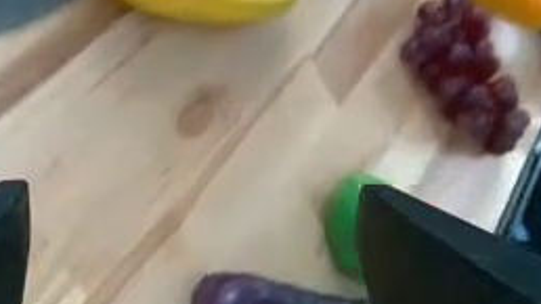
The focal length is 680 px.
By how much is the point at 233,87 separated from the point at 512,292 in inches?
12.19

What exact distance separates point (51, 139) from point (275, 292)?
0.133 meters

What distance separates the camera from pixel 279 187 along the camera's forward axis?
0.398m

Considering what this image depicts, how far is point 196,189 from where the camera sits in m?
0.351

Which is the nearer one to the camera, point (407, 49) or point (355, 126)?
point (355, 126)

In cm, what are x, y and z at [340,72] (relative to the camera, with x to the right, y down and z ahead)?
(4.3, -5.2, 45.1)

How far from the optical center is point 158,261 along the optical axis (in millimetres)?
330

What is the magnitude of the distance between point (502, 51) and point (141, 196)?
400 millimetres

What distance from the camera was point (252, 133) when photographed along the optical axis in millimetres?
386

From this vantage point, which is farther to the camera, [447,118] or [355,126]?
[447,118]

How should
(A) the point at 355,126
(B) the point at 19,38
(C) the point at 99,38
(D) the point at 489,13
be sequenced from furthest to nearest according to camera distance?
(D) the point at 489,13
(A) the point at 355,126
(C) the point at 99,38
(B) the point at 19,38

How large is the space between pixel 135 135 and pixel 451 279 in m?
0.256

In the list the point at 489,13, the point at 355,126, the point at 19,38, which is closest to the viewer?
the point at 19,38

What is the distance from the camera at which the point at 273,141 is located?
1.305 ft

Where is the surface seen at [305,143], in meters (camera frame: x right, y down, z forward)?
(0.019, -0.006, 0.417)

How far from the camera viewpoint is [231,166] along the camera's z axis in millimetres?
372

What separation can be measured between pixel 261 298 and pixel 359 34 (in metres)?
0.212

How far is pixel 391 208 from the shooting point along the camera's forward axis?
10.1 cm

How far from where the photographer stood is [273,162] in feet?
1.298

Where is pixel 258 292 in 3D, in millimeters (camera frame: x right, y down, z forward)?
(-7, 67, 336)

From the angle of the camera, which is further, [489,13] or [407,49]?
[489,13]

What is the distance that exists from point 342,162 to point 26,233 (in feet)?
1.148

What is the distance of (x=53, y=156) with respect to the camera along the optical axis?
0.959 ft
